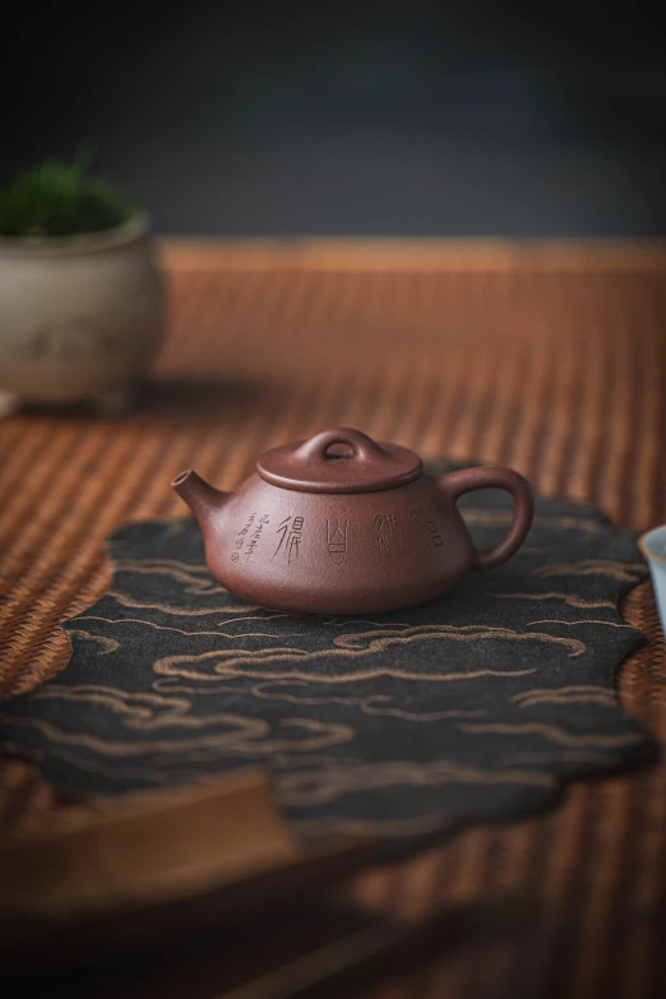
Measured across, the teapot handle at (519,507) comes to 4.0 centimeters.
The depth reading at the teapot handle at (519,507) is 85.3 centimeters.
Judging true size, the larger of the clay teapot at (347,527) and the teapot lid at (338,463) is the clay teapot.
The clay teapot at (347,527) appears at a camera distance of 81.6 centimeters.
